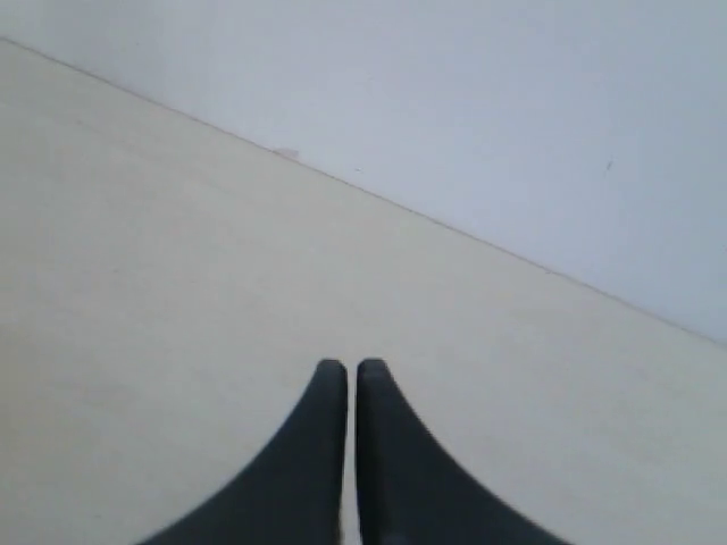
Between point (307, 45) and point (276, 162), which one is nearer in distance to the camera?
point (307, 45)

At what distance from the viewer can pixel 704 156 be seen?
0.330 meters

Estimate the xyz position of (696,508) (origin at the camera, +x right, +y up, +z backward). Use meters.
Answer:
(0.197, -0.152, -0.332)

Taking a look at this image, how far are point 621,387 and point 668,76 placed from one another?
7.84 inches

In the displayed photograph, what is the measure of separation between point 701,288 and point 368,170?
0.252 metres

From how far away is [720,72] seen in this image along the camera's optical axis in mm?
295

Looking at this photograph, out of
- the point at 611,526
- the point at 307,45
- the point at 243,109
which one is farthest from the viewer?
the point at 243,109

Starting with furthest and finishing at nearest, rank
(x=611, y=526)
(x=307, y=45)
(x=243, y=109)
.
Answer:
1. (x=243, y=109)
2. (x=307, y=45)
3. (x=611, y=526)

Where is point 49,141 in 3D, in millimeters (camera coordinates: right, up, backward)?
(-228, 79, -412)

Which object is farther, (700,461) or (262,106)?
(262,106)

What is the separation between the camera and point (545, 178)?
1.245 ft

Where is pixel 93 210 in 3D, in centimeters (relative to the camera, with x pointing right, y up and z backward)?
(-18.0, 2.6, -37.8)

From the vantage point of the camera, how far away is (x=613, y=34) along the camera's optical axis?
301 millimetres

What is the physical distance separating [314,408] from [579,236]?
354 millimetres

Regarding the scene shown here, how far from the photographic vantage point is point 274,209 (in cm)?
41.5

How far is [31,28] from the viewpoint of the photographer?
46.8cm

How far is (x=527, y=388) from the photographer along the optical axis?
0.360m

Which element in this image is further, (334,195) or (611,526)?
(334,195)

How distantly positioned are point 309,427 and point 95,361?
0.869 feet

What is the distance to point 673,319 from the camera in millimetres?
426

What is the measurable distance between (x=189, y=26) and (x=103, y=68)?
0.110m

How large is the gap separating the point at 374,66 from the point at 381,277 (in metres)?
0.142

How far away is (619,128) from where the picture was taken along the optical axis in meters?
0.337
